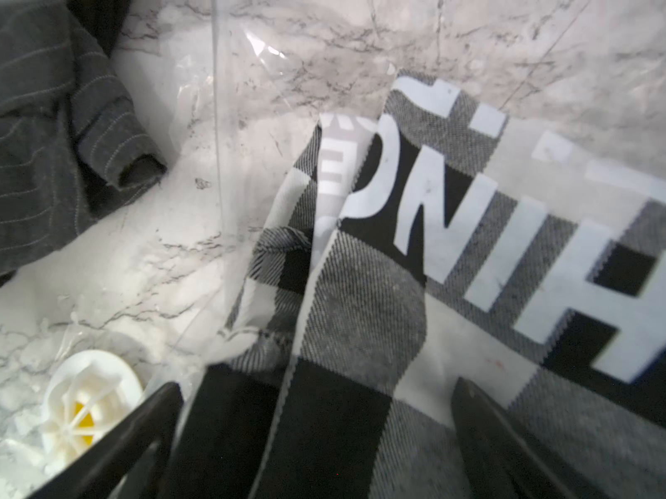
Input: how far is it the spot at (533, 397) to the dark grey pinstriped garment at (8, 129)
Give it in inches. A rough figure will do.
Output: 9
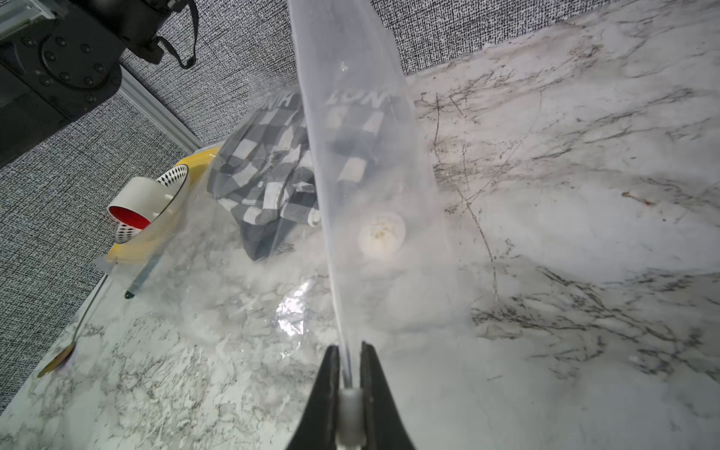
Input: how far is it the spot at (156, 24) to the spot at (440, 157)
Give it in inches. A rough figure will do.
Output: 12
